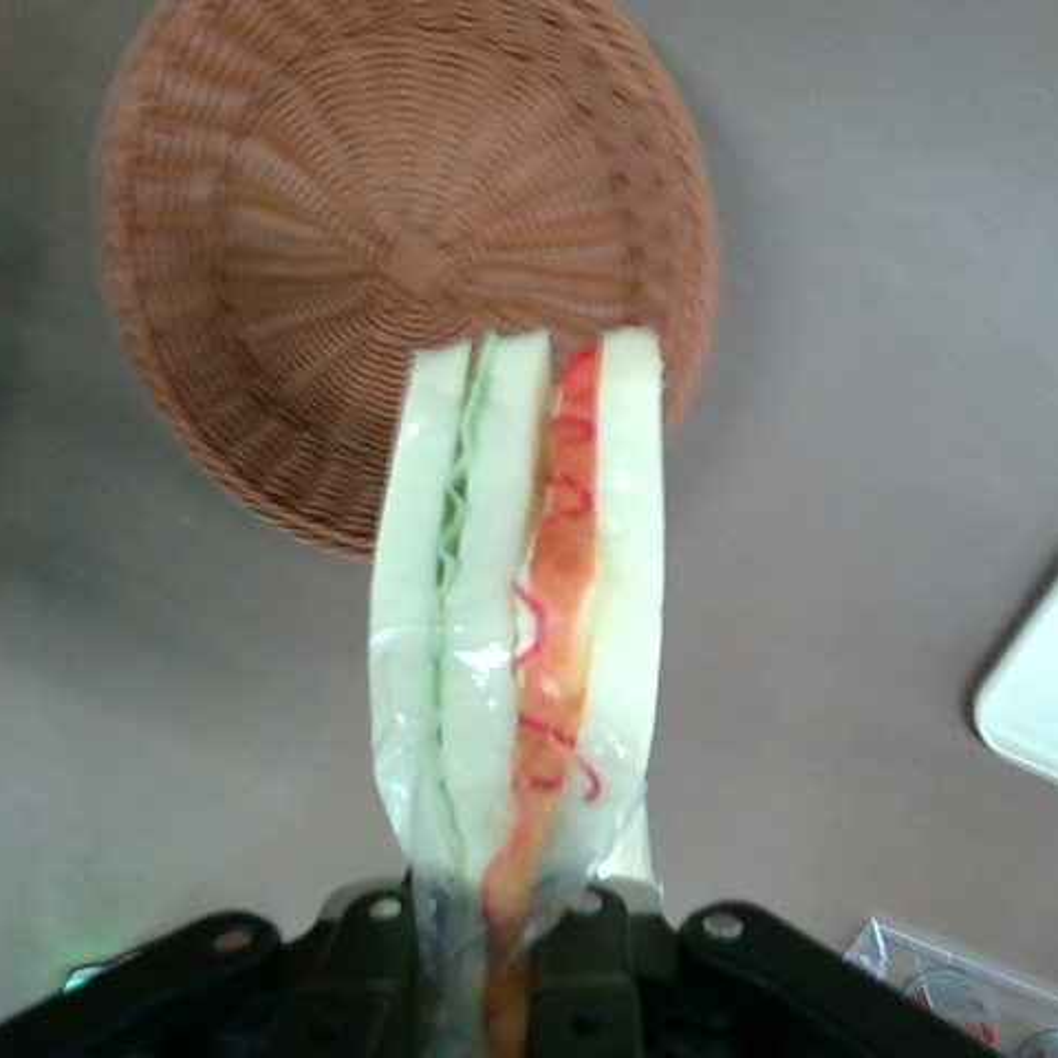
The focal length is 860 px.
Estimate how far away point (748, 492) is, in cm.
47.7
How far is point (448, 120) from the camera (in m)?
0.410
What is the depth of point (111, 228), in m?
0.404
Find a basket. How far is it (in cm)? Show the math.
Position in the image: (344, 186)
Endpoints: (106, 278), (715, 278)
Size in the image = 715 - 106 = 609 px
Actual size ~ 29.3 cm
Depth = focal length * actual size / size in the image = 860 * 29.3 / 609 = 41.4 cm
